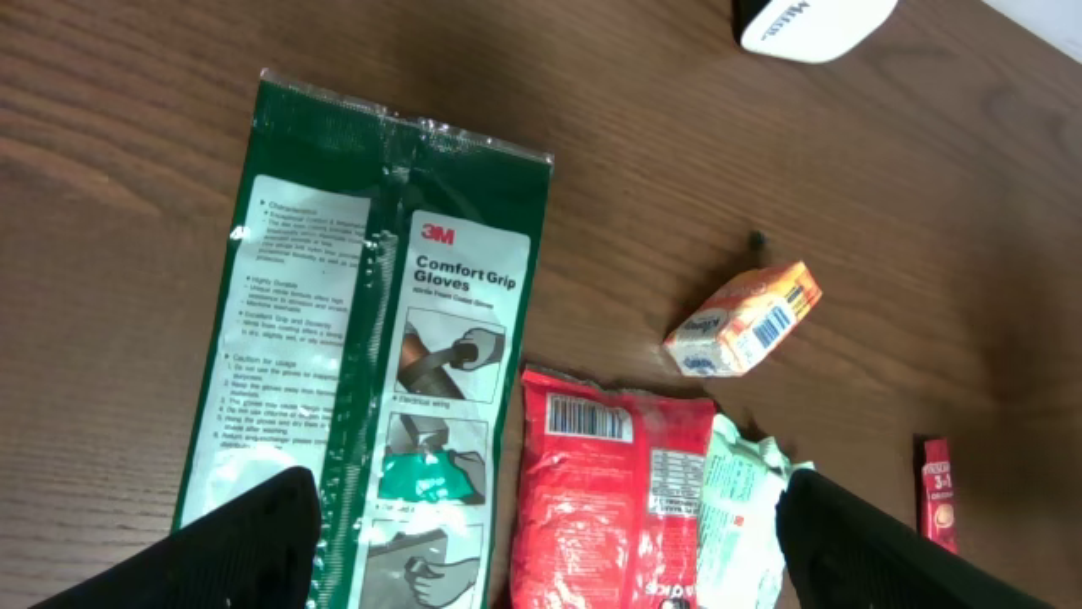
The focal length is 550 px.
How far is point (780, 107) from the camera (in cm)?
36.9
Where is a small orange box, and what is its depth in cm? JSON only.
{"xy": [753, 312], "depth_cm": 28.0}
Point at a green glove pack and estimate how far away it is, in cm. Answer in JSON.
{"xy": [389, 219], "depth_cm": 25.5}
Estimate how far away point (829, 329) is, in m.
0.37
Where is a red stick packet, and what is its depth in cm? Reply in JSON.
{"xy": [614, 455], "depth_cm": 26.6}
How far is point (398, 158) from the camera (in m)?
0.26
